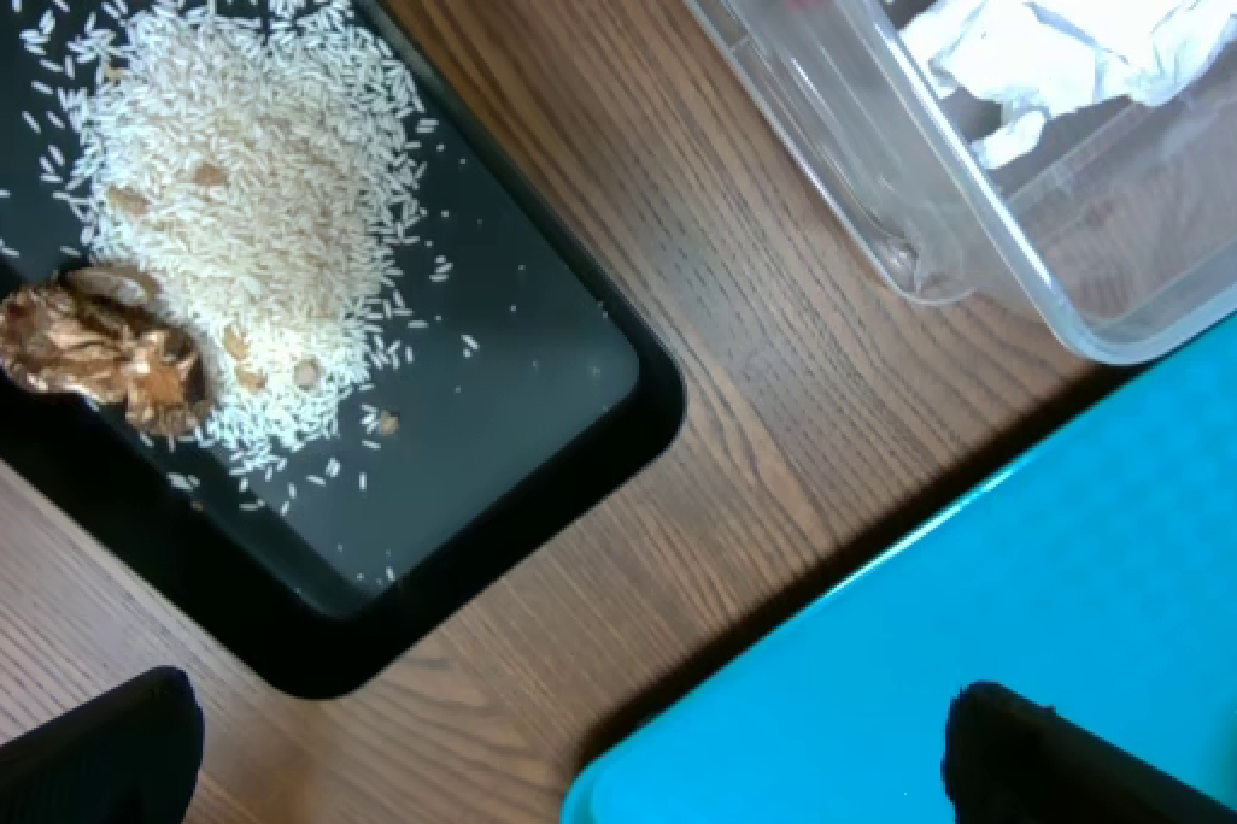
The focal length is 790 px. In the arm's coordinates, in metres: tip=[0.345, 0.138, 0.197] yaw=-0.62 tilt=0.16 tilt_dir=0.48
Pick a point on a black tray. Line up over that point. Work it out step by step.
Black tray: pixel (538, 420)
Where the gripper would land: (537, 357)
Error right in the image ≈ 0.000 m
Error up in the image ≈ -0.024 m
Image right, in the arm's axes = (cos(yaw), sin(yaw)) = (cos(-0.62), sin(-0.62)) = (0.814, -0.581)
Image up, in the arm's axes = (-sin(yaw), cos(yaw)) = (0.581, 0.814)
Move = error right * image right + error up * image up = 0.000 * (0.814, -0.581) + (-0.024) * (0.581, 0.814) = (-0.014, -0.020) m
Goal = tip + move = (0.345, 0.138) + (-0.014, -0.020) = (0.331, 0.118) m
Distance to move = sqrt((-0.014)^2 + (-0.020)^2) = 0.024 m
Lined up before the move (within 0.02 m)? 0.024 >= 0.02, so no
